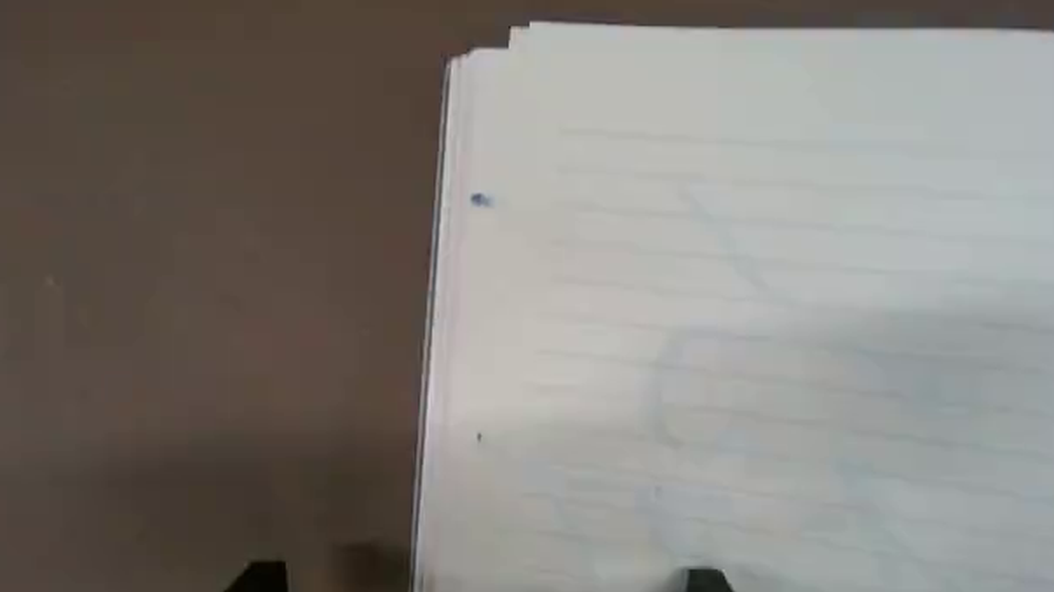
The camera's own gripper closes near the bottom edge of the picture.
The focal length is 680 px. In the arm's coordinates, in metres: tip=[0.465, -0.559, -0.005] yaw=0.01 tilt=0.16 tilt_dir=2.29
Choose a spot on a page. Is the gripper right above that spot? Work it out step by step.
Page: pixel (767, 329)
Going straight down, the gripper lands at: (489, 575)
Offset right in the picture ≈ 0.061 m
Offset up in the picture ≈ 0.056 m
Picture right, in the arm's axes = (cos(yaw), sin(yaw)) = (cos(0.01), sin(0.01)) = (1.000, 0.010)
Picture up, in the arm's axes = (-sin(yaw), cos(yaw)) = (-0.010, 1.000)
Move = offset right × picture right + offset up × picture up = 0.061 × (1.000, 0.010) + 0.056 × (-0.010, 1.000) = (0.060, 0.057) m
New position = tip + move = (0.465, -0.559) + (0.060, 0.057) = (0.525, -0.502) m
Length of the move = √(0.060² + 0.057²) = 0.083 m
Lined up (within 0.02 m)? 0.083 ≥ 0.02, so no
